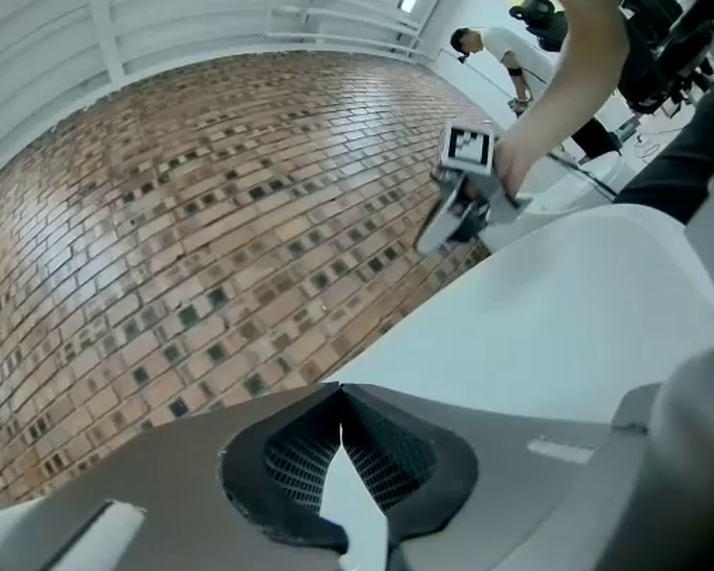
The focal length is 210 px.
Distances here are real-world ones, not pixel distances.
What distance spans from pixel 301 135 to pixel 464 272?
2.908 ft

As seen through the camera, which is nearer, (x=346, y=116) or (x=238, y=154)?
(x=238, y=154)

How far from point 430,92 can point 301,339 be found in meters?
2.391

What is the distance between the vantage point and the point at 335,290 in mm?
611

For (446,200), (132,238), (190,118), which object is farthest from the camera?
(190,118)

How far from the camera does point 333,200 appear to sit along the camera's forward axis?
2.308 ft

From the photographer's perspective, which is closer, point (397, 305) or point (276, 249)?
point (276, 249)

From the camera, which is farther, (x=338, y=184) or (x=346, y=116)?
(x=346, y=116)

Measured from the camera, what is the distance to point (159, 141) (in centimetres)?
51.1

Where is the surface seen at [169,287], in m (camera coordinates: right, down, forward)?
(-0.495, 0.013, 0.438)

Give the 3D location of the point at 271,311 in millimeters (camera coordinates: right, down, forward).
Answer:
(-222, 71, 528)

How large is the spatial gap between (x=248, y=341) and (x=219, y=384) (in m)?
0.131

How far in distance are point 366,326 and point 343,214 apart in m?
0.381

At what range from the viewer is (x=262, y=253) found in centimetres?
55.9

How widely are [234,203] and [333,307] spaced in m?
0.451

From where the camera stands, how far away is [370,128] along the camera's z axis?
3.082 ft

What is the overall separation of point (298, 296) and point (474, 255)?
0.772 metres

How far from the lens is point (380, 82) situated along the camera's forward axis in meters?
1.239

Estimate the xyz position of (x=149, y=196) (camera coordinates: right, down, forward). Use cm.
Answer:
(-66.5, -28.5, 46.1)

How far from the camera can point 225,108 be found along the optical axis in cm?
66.3

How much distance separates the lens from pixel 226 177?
0.580 meters

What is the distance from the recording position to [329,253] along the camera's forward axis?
63.8cm

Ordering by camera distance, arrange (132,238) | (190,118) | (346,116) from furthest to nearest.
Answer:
(346,116), (190,118), (132,238)
